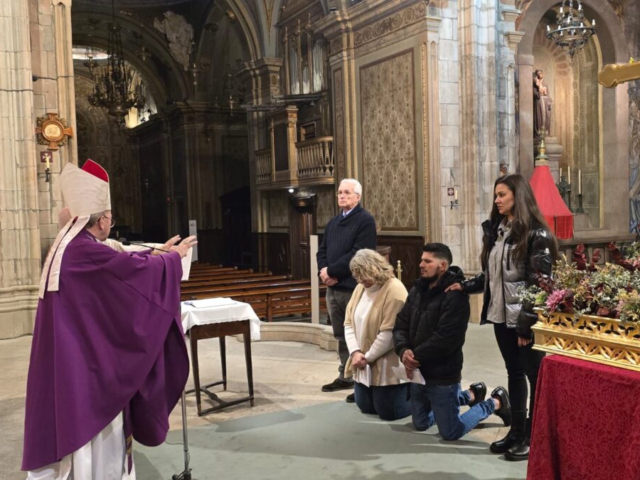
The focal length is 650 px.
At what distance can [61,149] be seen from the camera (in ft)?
30.3

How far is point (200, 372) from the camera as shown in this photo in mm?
6629

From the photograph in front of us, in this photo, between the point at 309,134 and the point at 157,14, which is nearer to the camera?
the point at 309,134

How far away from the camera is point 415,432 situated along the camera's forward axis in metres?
4.54

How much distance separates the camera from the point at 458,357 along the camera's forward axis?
4308mm

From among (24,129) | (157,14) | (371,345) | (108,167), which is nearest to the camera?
(371,345)

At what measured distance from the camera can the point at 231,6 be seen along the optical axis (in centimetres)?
1620

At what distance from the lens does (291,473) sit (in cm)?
393

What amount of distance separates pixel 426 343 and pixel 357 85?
8452 mm

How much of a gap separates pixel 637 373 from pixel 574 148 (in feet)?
34.6

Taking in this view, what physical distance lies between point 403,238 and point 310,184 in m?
3.26

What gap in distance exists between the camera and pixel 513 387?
4041 millimetres

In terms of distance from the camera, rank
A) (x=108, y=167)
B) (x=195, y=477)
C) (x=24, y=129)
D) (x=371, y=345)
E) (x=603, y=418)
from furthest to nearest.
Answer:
(x=108, y=167)
(x=24, y=129)
(x=371, y=345)
(x=195, y=477)
(x=603, y=418)

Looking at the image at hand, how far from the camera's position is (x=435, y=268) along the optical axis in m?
4.24

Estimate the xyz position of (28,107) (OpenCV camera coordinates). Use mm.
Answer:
(-3917, -1780, 8848)

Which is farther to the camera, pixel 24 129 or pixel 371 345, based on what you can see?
pixel 24 129

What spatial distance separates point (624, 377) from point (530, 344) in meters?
1.36

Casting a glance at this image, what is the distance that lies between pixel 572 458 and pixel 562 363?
388 millimetres

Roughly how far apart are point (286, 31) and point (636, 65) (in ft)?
44.6

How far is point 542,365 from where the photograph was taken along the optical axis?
276 cm

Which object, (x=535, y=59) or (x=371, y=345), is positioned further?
(x=535, y=59)

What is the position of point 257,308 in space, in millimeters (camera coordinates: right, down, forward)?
(-923, 1013, 9699)

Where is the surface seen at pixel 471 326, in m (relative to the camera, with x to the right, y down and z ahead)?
(2.07, 1.18, 8.85)
